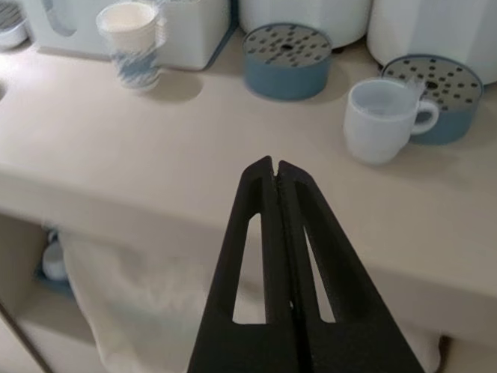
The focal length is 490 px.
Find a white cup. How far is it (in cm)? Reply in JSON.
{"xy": [128, 17], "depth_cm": 61.4}
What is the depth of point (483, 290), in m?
0.44
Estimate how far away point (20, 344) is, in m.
1.04
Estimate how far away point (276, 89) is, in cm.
63.8
